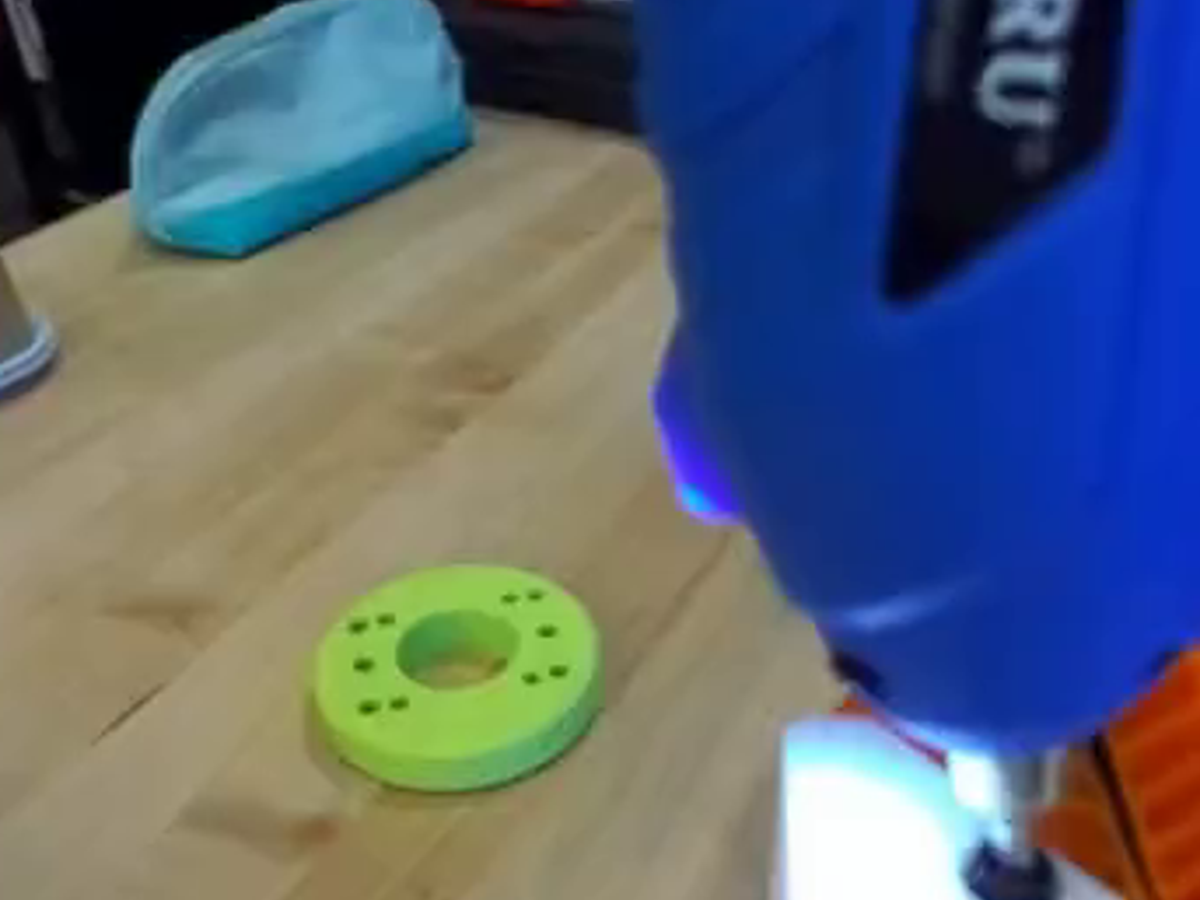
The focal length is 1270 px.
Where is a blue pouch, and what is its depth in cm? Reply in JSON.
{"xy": [306, 110], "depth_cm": 68.3}
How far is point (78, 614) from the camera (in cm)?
43.8
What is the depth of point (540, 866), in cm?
35.6
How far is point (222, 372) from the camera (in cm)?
56.6
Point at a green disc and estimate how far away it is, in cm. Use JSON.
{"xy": [456, 663], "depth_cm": 41.6}
